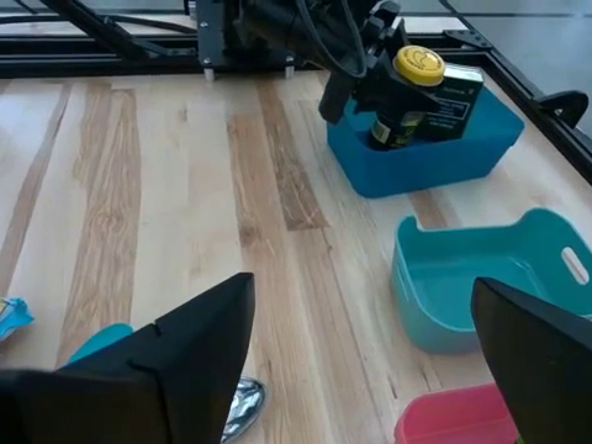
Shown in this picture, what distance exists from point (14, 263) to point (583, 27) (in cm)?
404.1

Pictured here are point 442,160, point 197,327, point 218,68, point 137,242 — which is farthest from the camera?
point 218,68

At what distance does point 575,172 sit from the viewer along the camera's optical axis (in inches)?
17.69

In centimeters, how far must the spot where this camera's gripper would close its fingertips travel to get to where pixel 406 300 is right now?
19.6

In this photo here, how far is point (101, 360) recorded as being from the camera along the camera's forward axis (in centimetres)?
6.3

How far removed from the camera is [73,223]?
14.48 inches

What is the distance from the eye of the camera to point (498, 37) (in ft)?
9.19

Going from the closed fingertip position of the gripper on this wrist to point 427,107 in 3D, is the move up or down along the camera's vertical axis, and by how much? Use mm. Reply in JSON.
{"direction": "up", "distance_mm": 129}

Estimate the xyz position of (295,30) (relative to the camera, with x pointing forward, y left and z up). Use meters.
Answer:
(0.374, 0.000, 0.179)

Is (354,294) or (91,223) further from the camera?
(91,223)

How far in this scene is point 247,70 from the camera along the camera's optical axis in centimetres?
54.4

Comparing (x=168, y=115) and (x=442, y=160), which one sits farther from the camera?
(x=168, y=115)

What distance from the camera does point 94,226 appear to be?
36.7cm

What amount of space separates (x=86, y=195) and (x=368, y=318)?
0.928ft

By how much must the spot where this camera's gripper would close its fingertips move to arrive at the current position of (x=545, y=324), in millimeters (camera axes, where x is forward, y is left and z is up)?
(-35, -28, -1)

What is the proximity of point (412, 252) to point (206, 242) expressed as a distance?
0.18 m

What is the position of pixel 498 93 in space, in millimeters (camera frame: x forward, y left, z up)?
(557, -295, 187)

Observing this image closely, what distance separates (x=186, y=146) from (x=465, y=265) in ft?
1.02

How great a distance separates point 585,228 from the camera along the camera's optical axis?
1.275ft

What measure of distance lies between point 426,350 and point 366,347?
45mm

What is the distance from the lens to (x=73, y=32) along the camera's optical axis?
1.866 feet

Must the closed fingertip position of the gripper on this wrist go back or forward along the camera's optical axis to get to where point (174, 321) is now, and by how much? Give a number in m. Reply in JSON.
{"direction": "back", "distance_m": 0.031}

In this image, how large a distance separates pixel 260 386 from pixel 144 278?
139 mm

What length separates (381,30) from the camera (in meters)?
0.37

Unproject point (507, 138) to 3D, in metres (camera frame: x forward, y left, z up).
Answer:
(0.386, -0.214, 0.084)

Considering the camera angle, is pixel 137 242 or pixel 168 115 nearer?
pixel 137 242

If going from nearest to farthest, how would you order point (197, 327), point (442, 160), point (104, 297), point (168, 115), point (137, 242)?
1. point (197, 327)
2. point (104, 297)
3. point (137, 242)
4. point (442, 160)
5. point (168, 115)
